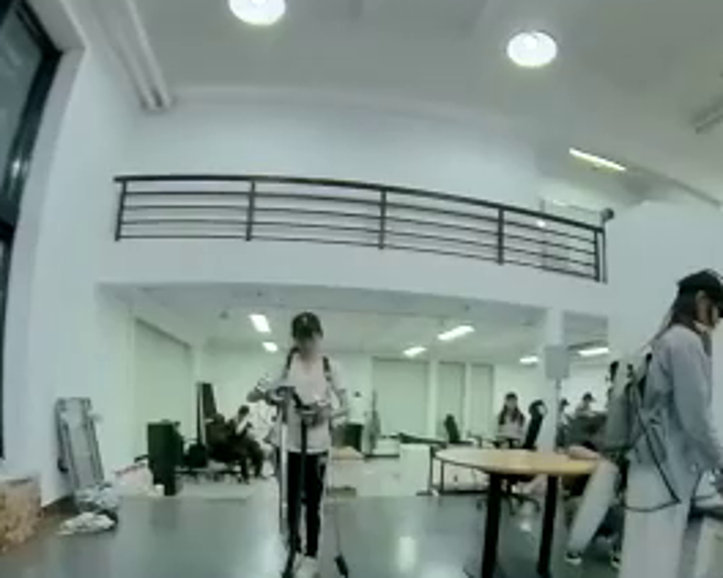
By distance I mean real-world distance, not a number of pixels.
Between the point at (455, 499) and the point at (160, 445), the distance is 14.0 feet.
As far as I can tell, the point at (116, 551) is 7.5 feet from the camera.
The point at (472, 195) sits 19.0 feet from the camera.
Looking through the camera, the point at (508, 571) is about 7.0 feet away.
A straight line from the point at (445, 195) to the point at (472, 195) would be 1.6 feet long.
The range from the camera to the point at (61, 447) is 10.9 feet.
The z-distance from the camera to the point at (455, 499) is 13.8 feet.
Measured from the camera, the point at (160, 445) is 17.7 feet away.
